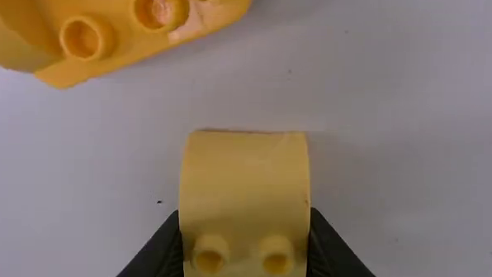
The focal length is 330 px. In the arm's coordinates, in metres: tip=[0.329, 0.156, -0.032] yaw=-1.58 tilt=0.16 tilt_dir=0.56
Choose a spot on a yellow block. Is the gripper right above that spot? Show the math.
Yellow block: at (244, 185)
Spot straight below the gripper: (249, 227)
Error right in the picture ≈ 0.001 m
Error up in the picture ≈ 0.021 m
Picture right, in the arm's axes = (cos(yaw), sin(yaw)) = (cos(-1.58), sin(-1.58)) = (-0.009, -1.000)
Picture up, in the arm's axes = (-sin(yaw), cos(yaw)) = (1.000, -0.009)
Move = error right × picture right + error up × picture up = 0.001 × (-0.009, -1.000) + 0.021 × (1.000, -0.009) = (0.021, -0.001) m
New position = tip + move = (0.329, 0.156) + (0.021, -0.001) = (0.350, 0.155) m
Distance to move = √(0.021² + (-0.001)²) = 0.021 m
Lined up (within 0.02 m)? 0.021 ≥ 0.02, so no
